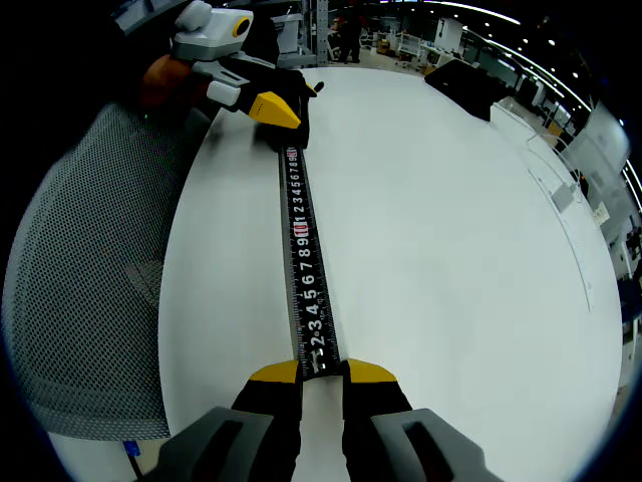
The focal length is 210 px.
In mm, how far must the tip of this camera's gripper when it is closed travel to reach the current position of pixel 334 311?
28

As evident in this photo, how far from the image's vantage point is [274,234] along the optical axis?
0.165 meters

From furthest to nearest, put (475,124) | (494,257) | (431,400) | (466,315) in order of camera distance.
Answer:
(475,124) → (494,257) → (466,315) → (431,400)

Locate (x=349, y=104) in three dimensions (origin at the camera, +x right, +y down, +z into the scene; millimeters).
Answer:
(41, -223, 258)

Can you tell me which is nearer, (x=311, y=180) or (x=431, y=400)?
(x=431, y=400)

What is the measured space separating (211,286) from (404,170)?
8.31 inches

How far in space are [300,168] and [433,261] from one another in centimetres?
14.5

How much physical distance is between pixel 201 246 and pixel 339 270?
0.118 m

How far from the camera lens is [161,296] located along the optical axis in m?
0.143

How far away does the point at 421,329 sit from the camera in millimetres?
134

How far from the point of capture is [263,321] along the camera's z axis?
0.137m

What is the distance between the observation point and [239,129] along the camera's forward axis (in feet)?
0.777

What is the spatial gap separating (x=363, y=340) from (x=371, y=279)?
1.73 inches

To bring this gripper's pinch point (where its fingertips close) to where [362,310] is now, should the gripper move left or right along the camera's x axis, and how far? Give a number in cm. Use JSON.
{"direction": "right", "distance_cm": 2.4}

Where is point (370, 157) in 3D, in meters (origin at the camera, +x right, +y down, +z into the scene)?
(0.051, -0.103, 0.205)

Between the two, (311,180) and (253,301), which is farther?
(311,180)

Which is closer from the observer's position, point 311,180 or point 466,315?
point 466,315

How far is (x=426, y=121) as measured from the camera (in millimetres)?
250

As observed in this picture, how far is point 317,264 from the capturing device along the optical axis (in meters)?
0.142

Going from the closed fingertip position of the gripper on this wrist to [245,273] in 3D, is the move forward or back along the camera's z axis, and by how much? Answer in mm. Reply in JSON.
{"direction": "forward", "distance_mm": 27}

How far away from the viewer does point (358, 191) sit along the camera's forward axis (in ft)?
0.603

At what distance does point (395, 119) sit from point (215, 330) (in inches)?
12.71

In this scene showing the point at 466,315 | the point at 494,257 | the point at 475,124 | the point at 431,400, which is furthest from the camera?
the point at 475,124

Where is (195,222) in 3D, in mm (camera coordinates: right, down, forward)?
(-119, -30, 173)

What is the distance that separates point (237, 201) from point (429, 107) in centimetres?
35.2

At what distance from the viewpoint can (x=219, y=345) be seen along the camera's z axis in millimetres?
129

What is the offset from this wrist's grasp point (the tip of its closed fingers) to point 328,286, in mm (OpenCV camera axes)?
(0, -39, 23)
